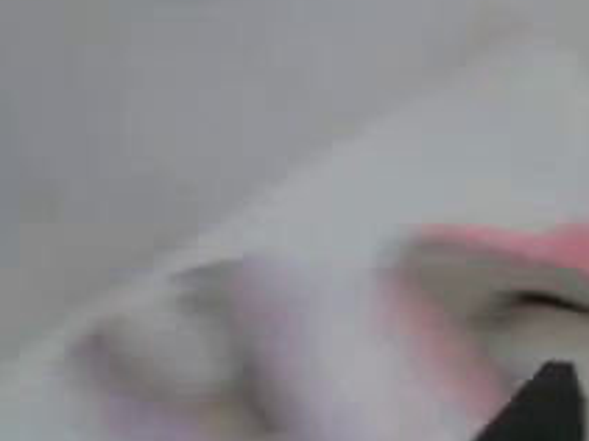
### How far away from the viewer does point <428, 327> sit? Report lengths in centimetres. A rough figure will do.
about 18 cm

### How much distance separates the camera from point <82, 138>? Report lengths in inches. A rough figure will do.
about 7 in

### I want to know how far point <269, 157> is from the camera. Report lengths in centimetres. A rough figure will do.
about 21 cm

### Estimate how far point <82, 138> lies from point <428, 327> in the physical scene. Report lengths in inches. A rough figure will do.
about 3 in

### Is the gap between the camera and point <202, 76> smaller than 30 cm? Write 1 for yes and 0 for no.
1

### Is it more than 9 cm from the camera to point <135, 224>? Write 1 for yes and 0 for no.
1

